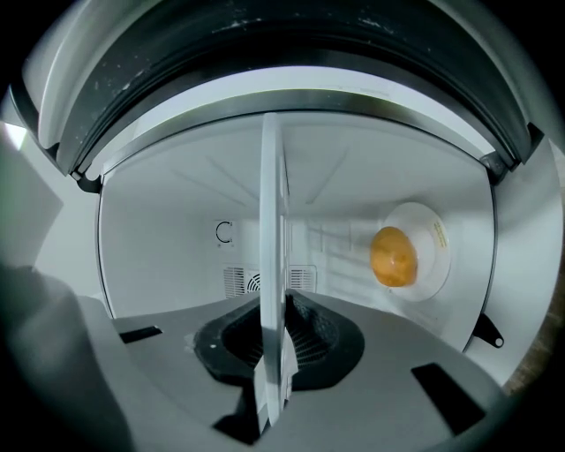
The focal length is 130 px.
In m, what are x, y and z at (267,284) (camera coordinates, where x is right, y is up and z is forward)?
(-0.008, -0.032, 0.066)

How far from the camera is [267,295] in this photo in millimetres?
65

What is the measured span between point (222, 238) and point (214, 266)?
6.7 cm

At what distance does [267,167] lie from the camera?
0.069 m

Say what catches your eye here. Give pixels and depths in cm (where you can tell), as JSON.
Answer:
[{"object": "shelf", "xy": [271, 265], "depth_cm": 6.6}, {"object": "orange fruit", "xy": [393, 257]}]

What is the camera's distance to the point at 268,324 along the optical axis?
0.064m

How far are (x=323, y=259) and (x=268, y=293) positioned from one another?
22.9 centimetres

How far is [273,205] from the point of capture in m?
0.069

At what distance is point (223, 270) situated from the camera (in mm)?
280

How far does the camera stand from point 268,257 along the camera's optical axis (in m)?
0.066

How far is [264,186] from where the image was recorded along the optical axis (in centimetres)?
6.9

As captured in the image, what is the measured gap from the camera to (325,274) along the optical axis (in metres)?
0.269

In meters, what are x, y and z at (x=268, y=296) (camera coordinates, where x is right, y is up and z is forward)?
(-0.007, -0.038, 0.065)
